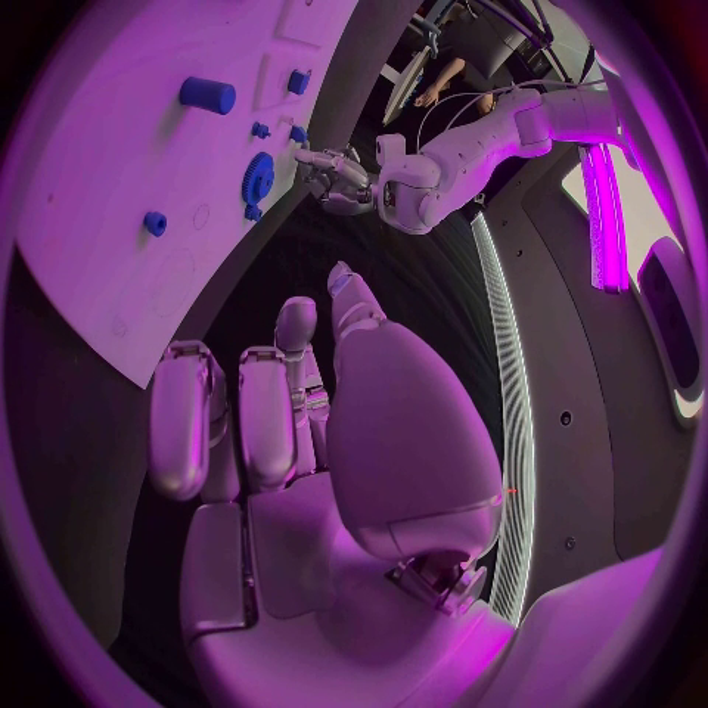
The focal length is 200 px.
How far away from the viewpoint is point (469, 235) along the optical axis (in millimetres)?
2190

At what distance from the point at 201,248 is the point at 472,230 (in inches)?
130.83

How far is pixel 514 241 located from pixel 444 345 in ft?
5.780

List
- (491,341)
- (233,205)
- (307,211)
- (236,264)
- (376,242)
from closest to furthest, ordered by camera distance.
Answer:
(233,205)
(236,264)
(307,211)
(376,242)
(491,341)

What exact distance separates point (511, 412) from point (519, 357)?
1.187 feet

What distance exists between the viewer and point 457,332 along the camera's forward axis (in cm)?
113.2

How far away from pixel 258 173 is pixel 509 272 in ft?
7.491

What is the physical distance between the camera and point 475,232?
2348 millimetres

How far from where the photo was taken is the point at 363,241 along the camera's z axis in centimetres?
95.8

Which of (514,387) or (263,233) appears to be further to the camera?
(514,387)

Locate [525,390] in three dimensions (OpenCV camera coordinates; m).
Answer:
(1.253, 0.206, 1.058)

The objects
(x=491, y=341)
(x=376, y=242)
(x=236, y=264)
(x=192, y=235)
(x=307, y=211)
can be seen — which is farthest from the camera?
(x=491, y=341)

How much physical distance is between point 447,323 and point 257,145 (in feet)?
3.827

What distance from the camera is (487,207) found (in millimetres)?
2299

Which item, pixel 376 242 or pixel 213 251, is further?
pixel 376 242

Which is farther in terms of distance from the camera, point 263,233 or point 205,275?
point 263,233

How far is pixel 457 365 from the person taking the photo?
3.371 ft

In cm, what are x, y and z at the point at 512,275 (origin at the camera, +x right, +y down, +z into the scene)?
(163.9, -62.9, 151.9)

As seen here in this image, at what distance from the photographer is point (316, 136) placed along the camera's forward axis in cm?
30.9

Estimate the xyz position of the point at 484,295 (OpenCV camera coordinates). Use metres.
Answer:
(1.331, -0.455, 1.640)

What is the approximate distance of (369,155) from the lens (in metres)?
1.516

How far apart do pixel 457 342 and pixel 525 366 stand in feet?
2.171

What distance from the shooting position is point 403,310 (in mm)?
930
